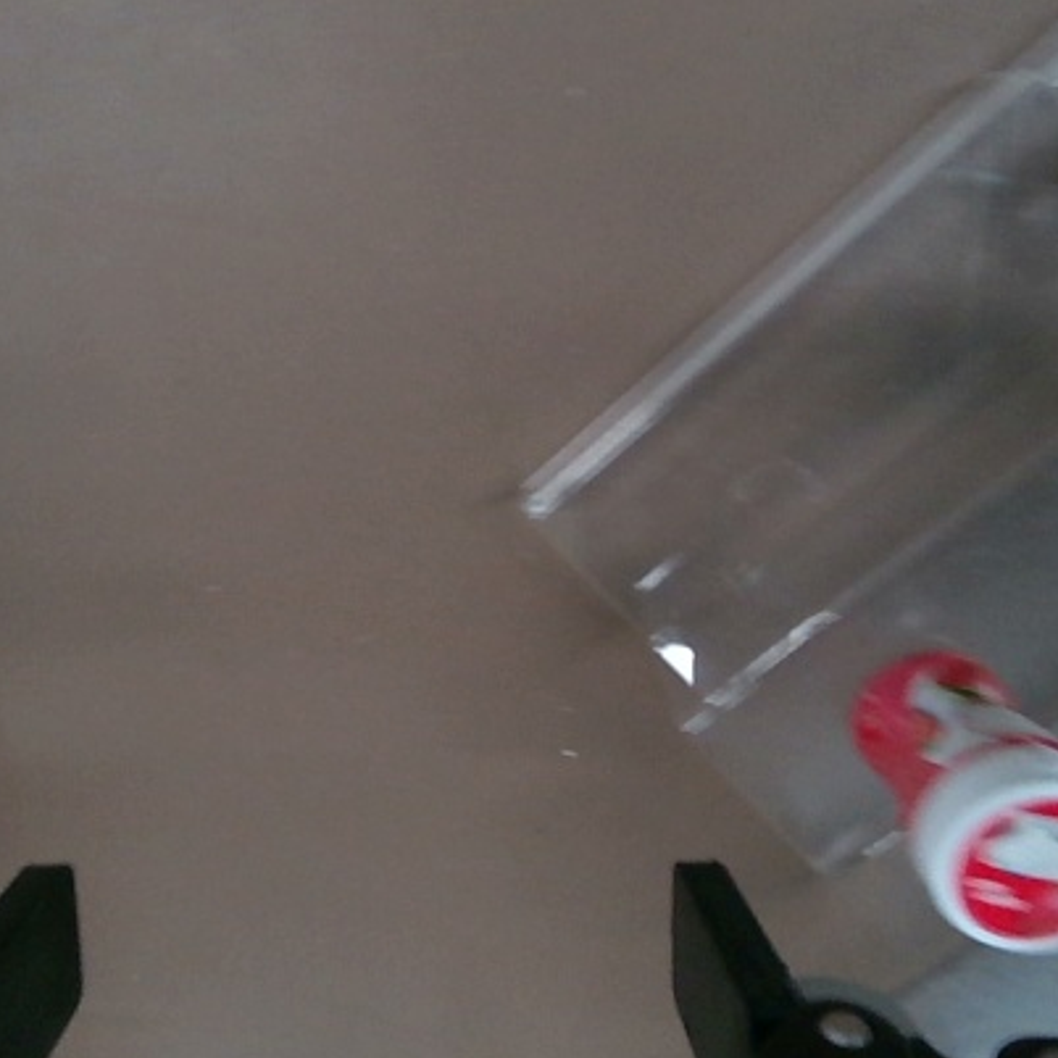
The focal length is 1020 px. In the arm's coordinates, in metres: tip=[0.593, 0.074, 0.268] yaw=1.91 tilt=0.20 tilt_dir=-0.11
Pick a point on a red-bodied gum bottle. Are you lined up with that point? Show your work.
Red-bodied gum bottle: at (998, 806)
Going straight down, the gripper lands at: (479, 448)
Error right in the image: about 0.145 m
Error up in the image: about -0.054 m
Image right, in the arm's axes = (cos(yaw), sin(yaw)) = (cos(1.91), sin(1.91)) = (-0.333, 0.943)
Image up, in the arm's axes = (-sin(yaw), cos(yaw)) = (-0.943, -0.333)
Move = error right * image right + error up * image up = 0.145 * (-0.333, 0.943) + (-0.054) * (-0.943, -0.333) = (0.003, 0.155) m
New position = tip + move = (0.593, 0.074) + (0.003, 0.155) = (0.596, 0.229) m
Distance to move = sqrt(0.003^2 + 0.155^2) = 0.155 m
Lined up (within 0.02 m)? 0.155 >= 0.02, so no
